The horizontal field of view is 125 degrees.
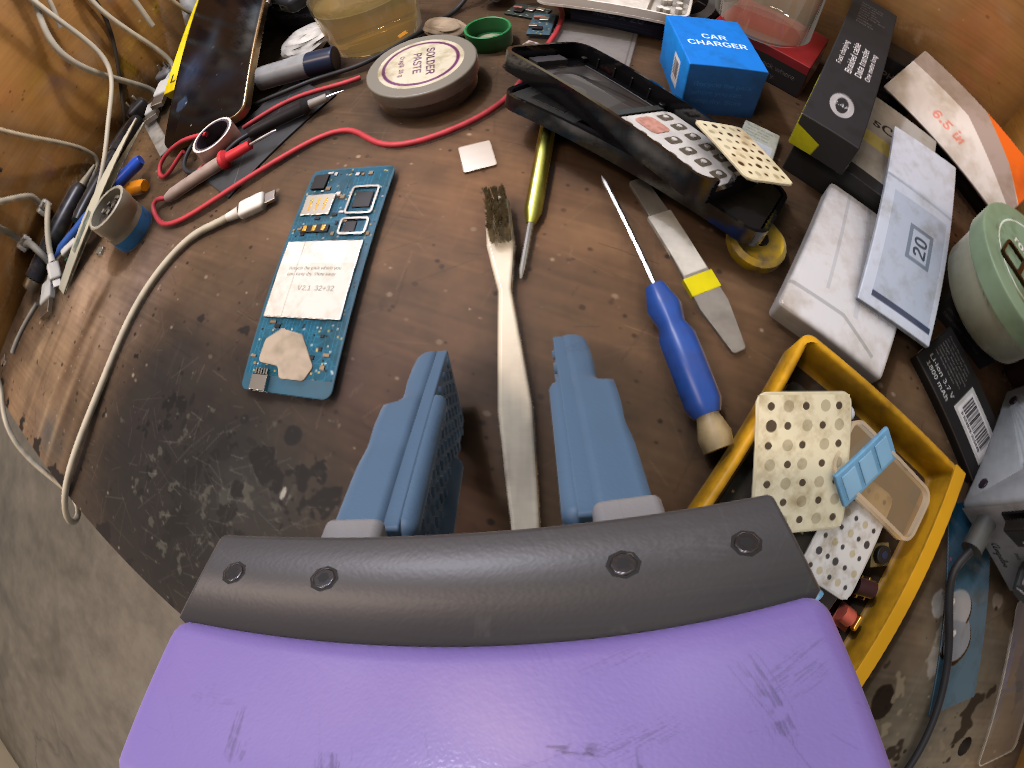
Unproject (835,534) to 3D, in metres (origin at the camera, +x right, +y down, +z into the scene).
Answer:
(0.109, 0.050, 0.126)

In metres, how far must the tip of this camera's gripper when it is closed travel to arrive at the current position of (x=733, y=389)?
0.08

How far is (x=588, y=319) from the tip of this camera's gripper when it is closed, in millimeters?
40

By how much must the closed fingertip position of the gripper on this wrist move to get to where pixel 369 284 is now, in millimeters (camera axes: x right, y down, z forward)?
(-56, -39, 28)

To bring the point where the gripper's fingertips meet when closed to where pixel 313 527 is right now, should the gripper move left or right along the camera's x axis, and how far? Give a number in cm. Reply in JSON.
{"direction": "left", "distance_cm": 7.1}

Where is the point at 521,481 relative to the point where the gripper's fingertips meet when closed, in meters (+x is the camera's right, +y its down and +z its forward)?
(0.005, 0.033, -0.004)

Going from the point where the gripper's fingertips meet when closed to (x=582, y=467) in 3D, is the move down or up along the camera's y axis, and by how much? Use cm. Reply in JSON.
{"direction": "down", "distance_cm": 1.8}

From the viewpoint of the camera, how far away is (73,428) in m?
0.18

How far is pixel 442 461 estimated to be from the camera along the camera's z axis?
122 mm

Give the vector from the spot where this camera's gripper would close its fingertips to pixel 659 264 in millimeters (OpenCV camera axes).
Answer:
(59, -45, 18)

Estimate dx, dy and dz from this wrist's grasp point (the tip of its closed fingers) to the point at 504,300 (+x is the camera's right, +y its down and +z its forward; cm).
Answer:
(-0.1, -2.9, 1.4)

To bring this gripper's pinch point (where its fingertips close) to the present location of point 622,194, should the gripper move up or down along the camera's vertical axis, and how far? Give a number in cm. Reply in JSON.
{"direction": "up", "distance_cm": 7.9}

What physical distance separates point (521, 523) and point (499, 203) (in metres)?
0.12

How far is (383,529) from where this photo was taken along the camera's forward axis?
83mm

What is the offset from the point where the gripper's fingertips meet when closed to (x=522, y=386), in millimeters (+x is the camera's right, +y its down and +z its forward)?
(6, 2, 5)

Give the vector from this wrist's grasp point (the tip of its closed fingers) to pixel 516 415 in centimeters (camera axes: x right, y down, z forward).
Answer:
(0.3, 1.2, 0.2)

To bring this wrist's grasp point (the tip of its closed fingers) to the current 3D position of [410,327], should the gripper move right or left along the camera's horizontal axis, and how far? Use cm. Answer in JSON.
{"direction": "left", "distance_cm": 3.6}

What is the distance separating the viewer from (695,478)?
0.486 feet
